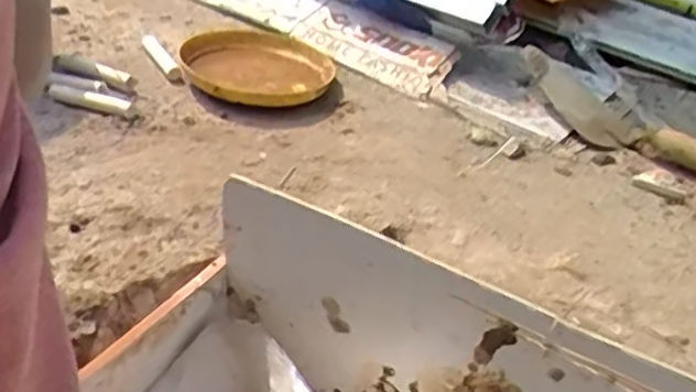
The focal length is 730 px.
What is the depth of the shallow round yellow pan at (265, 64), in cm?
87.6
